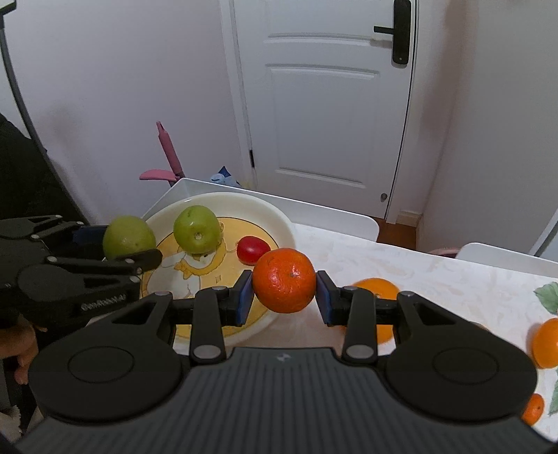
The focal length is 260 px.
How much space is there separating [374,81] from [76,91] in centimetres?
104.5

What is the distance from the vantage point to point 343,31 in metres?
0.818

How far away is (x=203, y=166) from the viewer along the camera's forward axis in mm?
1139

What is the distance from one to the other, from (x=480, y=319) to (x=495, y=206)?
0.379m

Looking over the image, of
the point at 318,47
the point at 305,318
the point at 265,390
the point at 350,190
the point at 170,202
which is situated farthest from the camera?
the point at 350,190

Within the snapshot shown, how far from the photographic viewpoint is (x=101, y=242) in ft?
0.674

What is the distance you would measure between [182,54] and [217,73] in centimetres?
25.0

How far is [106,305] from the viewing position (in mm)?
120

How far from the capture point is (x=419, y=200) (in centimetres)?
120.2

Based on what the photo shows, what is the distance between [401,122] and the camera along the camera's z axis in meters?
0.977

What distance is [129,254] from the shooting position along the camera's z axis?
0.576 feet

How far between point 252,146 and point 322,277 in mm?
1317

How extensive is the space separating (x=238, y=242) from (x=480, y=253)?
0.283m

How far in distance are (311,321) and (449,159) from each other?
0.963 meters

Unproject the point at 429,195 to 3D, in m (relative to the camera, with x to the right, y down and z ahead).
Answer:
(0.723, -0.095, 1.124)

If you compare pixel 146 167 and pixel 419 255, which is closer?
pixel 419 255

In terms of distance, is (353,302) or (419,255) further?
(419,255)

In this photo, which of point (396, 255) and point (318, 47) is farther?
point (318, 47)

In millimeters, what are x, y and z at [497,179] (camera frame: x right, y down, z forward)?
(493, -79, 437)

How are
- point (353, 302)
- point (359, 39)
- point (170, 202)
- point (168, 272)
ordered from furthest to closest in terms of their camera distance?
point (359, 39)
point (170, 202)
point (168, 272)
point (353, 302)

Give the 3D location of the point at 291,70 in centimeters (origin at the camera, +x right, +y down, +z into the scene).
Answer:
(4.0, -62.7, 101.2)

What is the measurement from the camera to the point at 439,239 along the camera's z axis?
33.61 inches

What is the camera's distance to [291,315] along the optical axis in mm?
238
